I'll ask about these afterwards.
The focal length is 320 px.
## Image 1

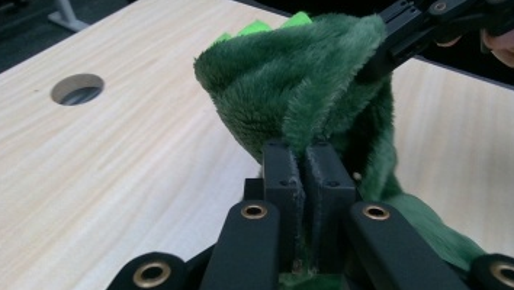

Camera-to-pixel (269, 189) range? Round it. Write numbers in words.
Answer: three inches
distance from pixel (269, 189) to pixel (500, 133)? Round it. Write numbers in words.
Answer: thirteen inches
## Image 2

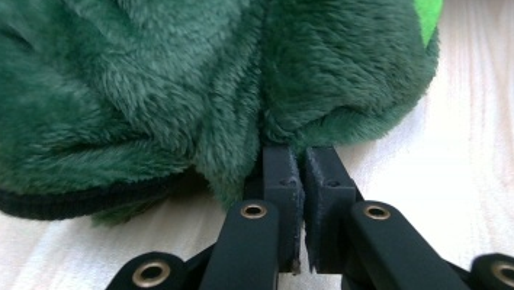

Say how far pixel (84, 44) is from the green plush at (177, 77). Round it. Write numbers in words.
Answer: one inch
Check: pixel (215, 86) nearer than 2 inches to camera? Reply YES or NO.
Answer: NO
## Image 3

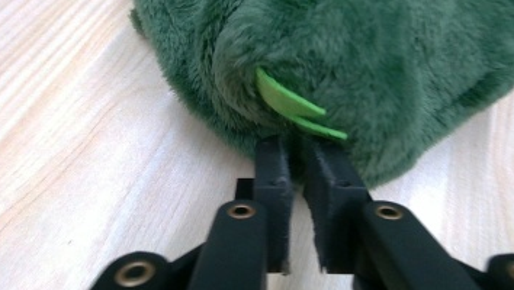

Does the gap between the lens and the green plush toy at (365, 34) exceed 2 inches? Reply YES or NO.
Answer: YES
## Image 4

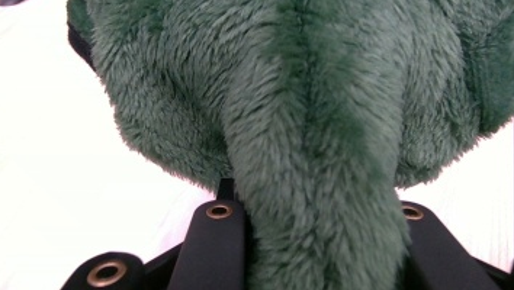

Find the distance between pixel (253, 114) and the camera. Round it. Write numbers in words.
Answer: three inches
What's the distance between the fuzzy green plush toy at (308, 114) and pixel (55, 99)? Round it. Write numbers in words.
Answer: eleven inches
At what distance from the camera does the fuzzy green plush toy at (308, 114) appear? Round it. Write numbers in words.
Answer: three inches
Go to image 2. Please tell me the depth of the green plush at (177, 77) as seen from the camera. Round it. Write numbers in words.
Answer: four inches
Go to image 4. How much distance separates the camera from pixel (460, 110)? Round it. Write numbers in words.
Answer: three inches
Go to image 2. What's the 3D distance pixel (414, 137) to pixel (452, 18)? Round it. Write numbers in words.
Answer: three inches
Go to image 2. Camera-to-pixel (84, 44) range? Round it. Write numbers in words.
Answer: four inches
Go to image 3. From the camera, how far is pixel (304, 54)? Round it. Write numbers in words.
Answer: four inches
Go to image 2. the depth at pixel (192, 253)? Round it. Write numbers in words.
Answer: four inches
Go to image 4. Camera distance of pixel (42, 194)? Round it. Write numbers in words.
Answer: ten inches
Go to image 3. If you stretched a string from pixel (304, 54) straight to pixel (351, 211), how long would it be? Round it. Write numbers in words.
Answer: two inches
